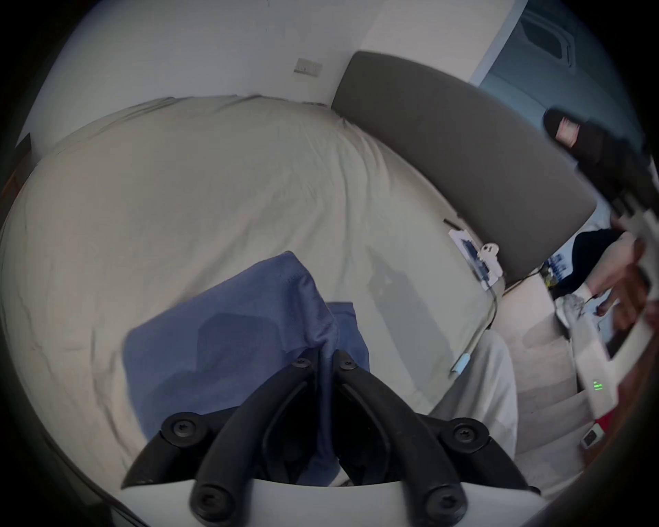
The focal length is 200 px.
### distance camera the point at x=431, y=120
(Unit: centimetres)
60.2cm

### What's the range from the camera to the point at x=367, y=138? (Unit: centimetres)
81.7cm

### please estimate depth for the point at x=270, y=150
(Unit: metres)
0.438m

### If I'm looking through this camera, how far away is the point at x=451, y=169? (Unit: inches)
24.2in

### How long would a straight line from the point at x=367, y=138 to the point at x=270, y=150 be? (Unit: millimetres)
600mm

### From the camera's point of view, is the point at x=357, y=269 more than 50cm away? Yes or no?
no

